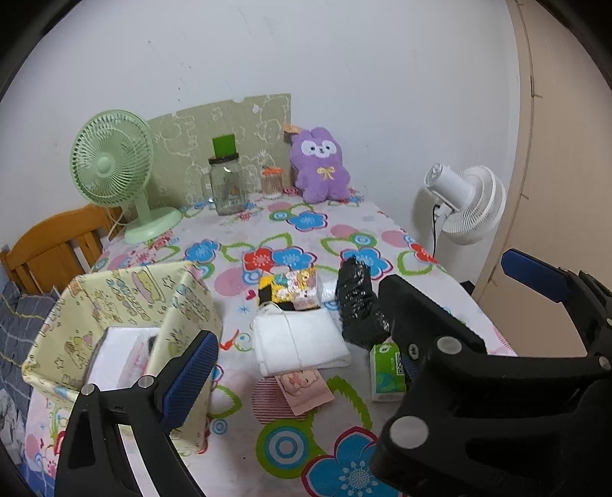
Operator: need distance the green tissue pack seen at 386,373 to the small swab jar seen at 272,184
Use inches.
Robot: 20.2 inches
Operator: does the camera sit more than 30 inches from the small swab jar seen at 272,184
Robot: No
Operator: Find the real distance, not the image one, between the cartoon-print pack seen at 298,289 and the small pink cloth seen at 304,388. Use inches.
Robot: 4.5 inches
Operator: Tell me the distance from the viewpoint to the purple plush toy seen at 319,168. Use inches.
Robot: 20.5 inches
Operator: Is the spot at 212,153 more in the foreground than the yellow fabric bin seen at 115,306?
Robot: No
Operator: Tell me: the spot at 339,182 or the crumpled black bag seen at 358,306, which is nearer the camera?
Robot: The crumpled black bag seen at 358,306
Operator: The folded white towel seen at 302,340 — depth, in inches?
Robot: 8.3 inches
